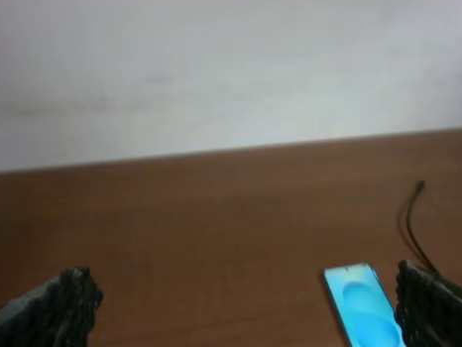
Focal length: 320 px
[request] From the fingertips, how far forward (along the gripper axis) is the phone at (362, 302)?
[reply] 22.1 cm
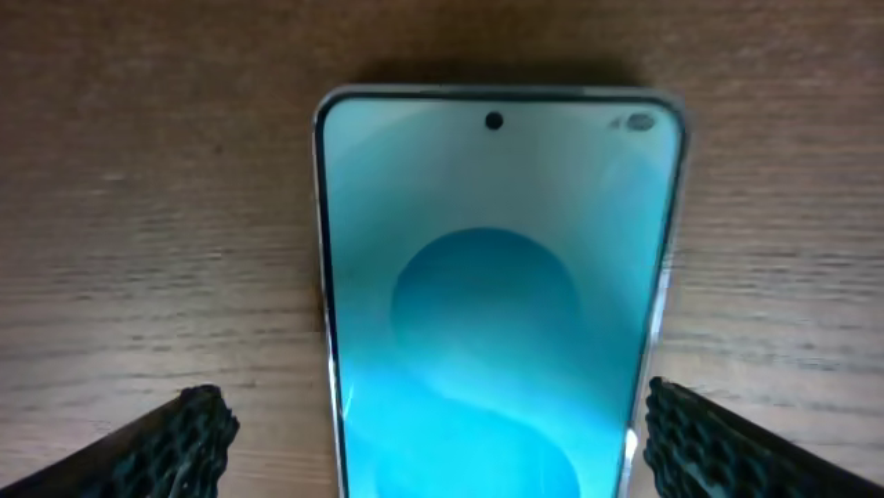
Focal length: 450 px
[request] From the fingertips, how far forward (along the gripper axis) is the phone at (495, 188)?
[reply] 1.3 cm
